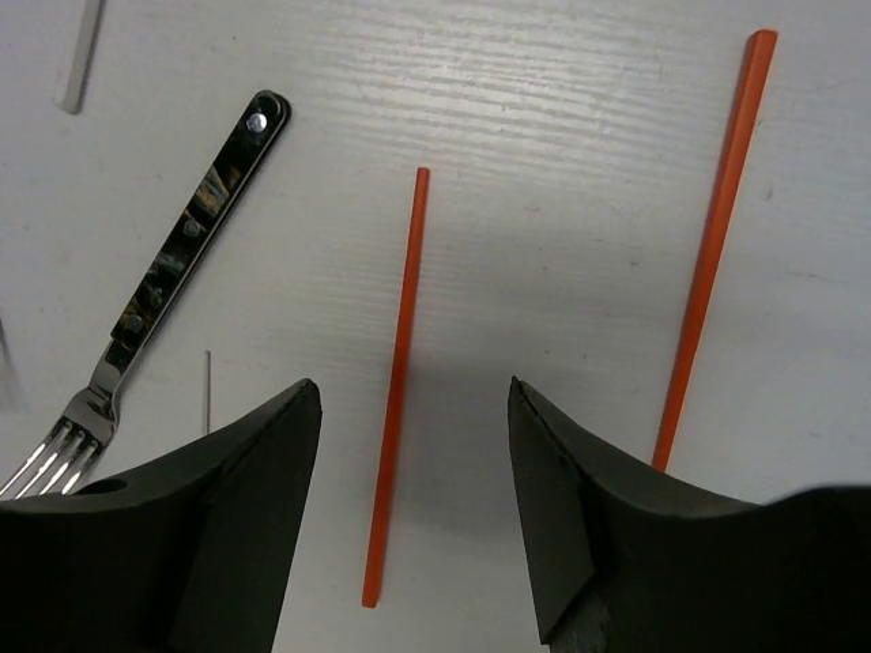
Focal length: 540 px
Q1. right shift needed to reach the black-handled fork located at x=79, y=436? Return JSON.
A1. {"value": false}

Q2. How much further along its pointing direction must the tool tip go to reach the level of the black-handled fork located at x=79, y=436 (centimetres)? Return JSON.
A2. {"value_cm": 3.2}

